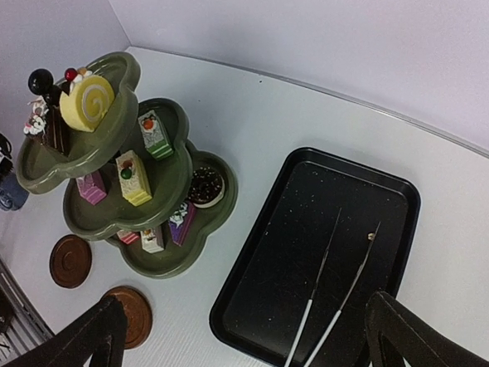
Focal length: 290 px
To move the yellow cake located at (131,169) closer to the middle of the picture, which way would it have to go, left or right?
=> right
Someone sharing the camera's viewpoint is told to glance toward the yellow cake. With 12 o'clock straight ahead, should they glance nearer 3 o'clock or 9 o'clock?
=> 9 o'clock
